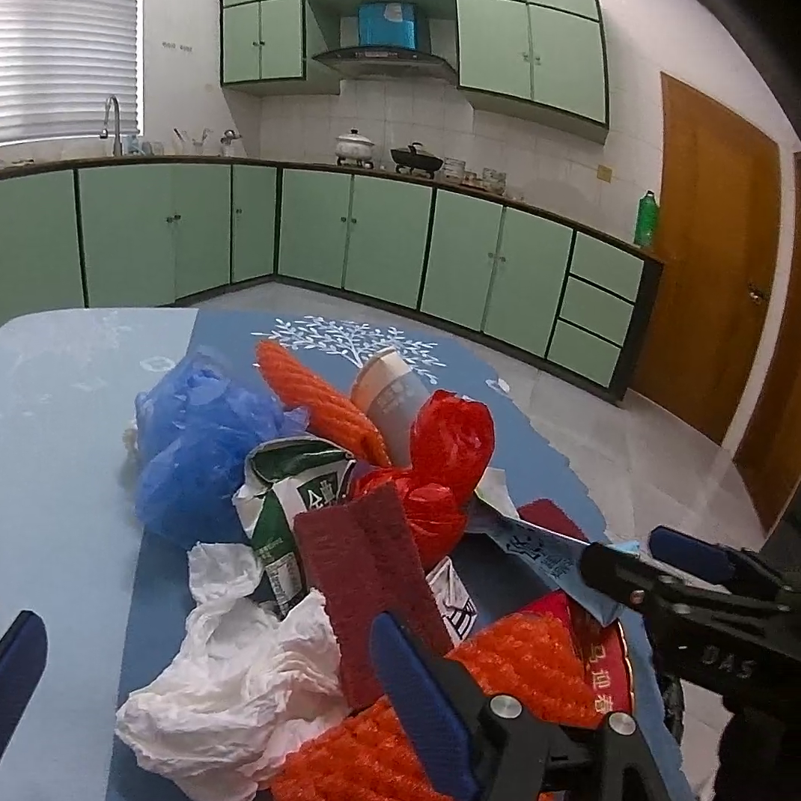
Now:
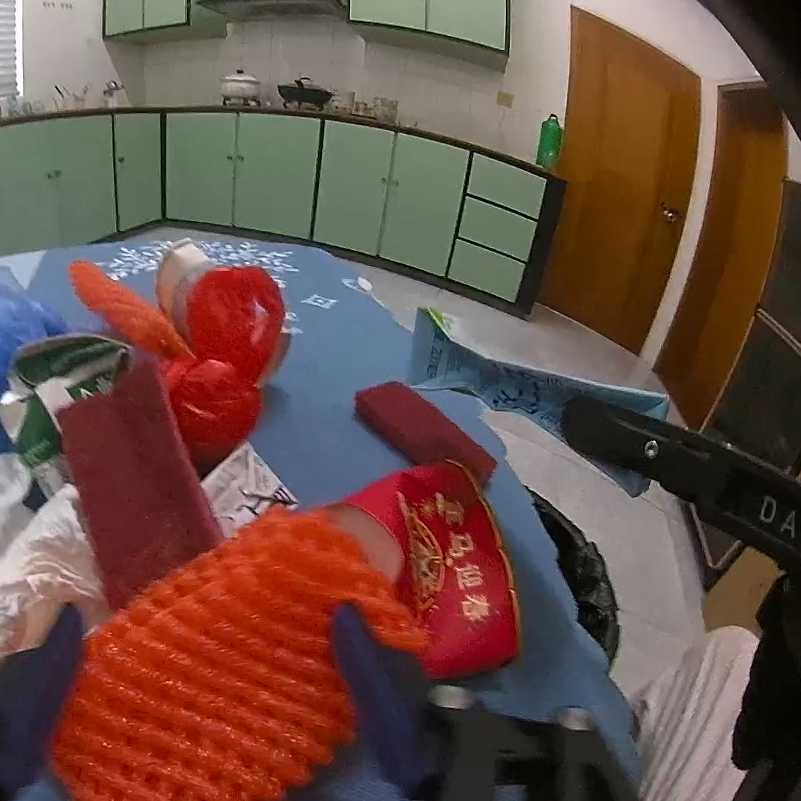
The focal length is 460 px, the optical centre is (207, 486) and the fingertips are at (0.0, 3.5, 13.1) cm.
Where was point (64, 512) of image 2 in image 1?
[318, 616]
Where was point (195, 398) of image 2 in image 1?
[415, 516]
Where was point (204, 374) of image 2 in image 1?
[427, 496]
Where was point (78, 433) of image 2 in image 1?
[323, 540]
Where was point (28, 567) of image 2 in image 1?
[281, 665]
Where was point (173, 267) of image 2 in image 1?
[378, 373]
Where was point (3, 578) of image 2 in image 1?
[253, 672]
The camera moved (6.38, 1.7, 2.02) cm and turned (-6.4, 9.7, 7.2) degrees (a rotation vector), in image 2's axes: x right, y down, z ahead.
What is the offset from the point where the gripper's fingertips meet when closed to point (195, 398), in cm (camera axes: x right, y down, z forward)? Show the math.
Same point in image 1: (415, 516)
Lens distortion: too large to triangulate
Depth ≈ 17.8 cm
Right of the camera = (x - centre x) · depth / focal length = (195 - 207) · 17.8 / 460 = -0.5 cm
Down from the camera = (y - centre y) · depth / focal length = (398 - 486) · 17.8 / 460 = -3.4 cm
From the fingertips = (right, down, depth) - fingertips = (-0.5, -3.4, 17.8) - (0.0, 3.5, 13.1) = (-0.5, -6.9, 4.7) cm
Between the fingers? no
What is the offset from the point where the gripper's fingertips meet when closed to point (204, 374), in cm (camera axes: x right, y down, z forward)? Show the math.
Same point in image 1: (427, 496)
Lens distortion: too large to triangulate
Depth ≈ 17.8 cm
Right of the camera = (x - centre x) · depth / focal length = (204 - 207) · 17.8 / 460 = -0.1 cm
Down from the camera = (y - centre y) · depth / focal length = (374 - 486) · 17.8 / 460 = -4.3 cm
From the fingertips = (right, down, depth) - fingertips = (-0.1, -4.3, 17.8) - (0.0, 3.5, 13.1) = (-0.1, -7.8, 4.7) cm
Between the fingers? no
